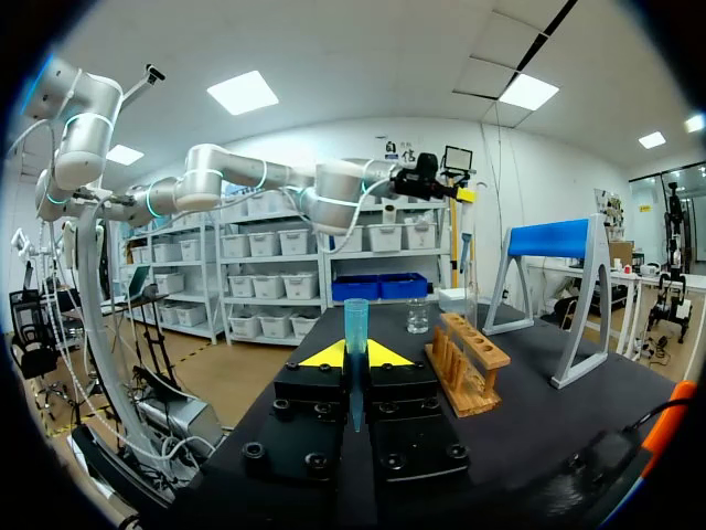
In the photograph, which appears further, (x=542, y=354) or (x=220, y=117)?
(x=220, y=117)

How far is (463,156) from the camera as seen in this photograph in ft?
5.734

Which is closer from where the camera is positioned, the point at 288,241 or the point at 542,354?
the point at 542,354

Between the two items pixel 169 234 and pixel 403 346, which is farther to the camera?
pixel 169 234

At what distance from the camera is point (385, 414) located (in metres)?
0.070

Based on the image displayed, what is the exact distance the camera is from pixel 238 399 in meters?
1.262

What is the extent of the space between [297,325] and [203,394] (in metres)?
1.151

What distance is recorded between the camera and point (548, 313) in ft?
6.686

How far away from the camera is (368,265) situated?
2606 millimetres

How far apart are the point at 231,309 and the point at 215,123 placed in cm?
230.2

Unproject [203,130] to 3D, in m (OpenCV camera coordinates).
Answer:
(-2.022, -1.660, 2.218)

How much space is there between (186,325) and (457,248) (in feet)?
10.553

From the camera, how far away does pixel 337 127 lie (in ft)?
8.428

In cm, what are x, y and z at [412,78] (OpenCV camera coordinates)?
(53.7, -177.1, 176.7)

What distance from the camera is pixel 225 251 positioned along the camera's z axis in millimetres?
2179

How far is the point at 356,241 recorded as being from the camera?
210.5 centimetres

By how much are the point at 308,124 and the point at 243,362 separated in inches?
111.23
